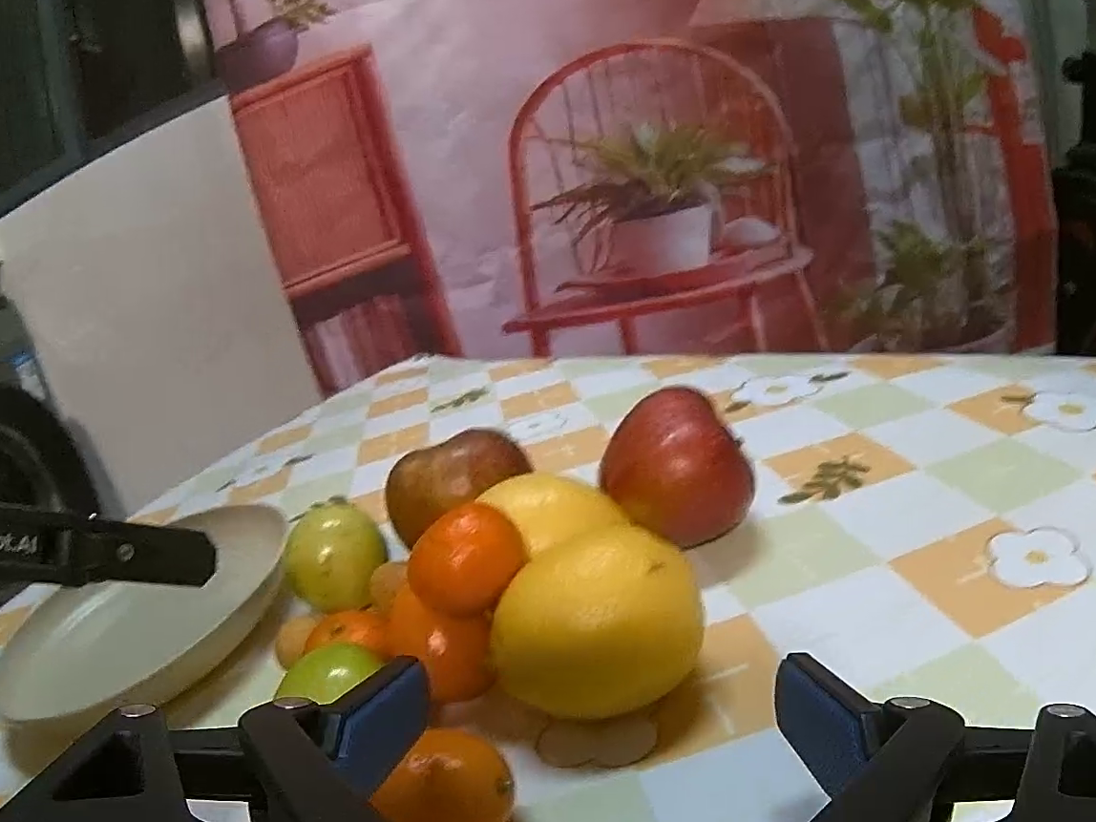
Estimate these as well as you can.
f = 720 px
### Should a rope on the green fruit at 333,553 be pulled rightwards to centre it in the frame?
yes

### An instruction says 'move ___ from the green fruit at 333,553 to reach the lemon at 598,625' in the camera's view. Which word would make it wrong, right or left?
left

